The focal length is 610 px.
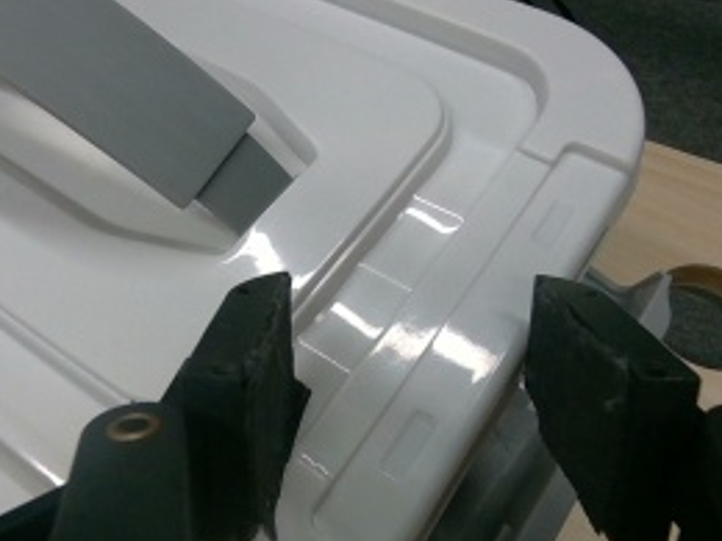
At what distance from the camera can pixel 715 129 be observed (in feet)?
3.64

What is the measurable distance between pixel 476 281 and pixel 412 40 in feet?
0.33

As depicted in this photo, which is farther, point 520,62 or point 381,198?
point 520,62

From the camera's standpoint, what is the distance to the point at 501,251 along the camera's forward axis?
4.43 inches

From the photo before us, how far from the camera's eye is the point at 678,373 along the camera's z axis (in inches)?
2.63

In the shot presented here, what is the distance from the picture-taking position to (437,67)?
171 millimetres

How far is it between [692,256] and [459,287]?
202 mm

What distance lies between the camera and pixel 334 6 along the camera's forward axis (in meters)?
0.19

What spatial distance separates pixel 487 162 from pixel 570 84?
2.8cm

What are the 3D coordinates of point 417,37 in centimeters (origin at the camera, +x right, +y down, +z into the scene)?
(1.7, -6.9, 17.8)

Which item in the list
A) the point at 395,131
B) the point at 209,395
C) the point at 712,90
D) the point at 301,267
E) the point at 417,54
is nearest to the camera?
the point at 209,395

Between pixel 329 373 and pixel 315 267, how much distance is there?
0.03 metres

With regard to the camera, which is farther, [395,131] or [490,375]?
[395,131]

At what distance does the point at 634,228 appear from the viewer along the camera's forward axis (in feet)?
0.90

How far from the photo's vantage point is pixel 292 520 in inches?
3.46

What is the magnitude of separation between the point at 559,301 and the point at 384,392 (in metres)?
0.03

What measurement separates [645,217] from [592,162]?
170mm

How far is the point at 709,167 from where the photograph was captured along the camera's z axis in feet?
0.95

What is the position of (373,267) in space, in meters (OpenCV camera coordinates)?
(0.003, -0.001, 0.129)

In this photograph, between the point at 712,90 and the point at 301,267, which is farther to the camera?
the point at 712,90

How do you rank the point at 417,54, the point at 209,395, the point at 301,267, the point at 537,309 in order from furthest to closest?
the point at 417,54 → the point at 301,267 → the point at 537,309 → the point at 209,395

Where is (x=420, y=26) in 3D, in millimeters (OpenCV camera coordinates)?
(17, -71, 177)

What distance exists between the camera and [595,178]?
12.3 cm
